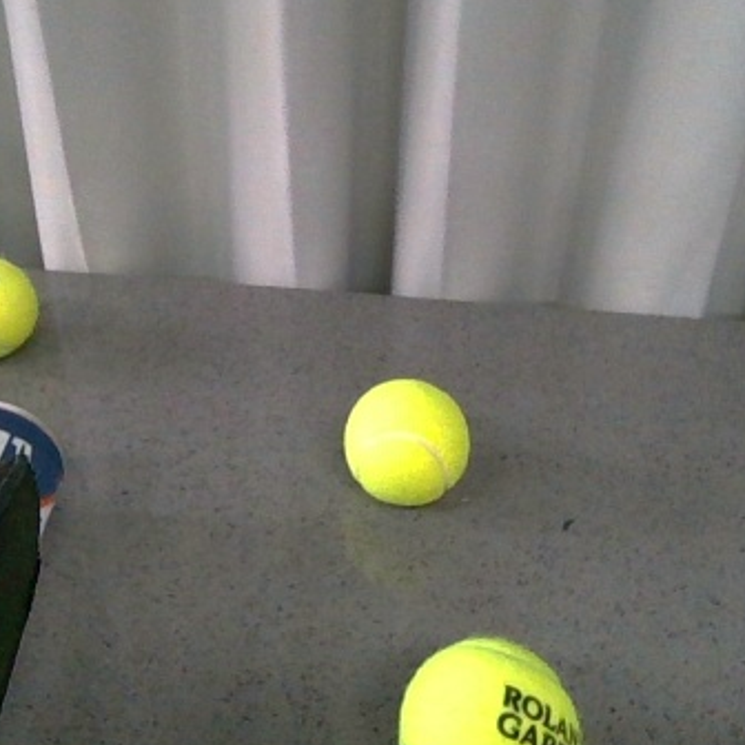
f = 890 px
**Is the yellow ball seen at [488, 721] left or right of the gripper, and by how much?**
Roughly 5 cm to the right for the yellow ball seen at [488, 721].

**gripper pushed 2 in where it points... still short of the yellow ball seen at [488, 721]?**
Yes

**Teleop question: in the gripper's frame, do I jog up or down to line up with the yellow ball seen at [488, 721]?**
In the gripper frame, the vertical direction toward the yellow ball seen at [488, 721] is down.

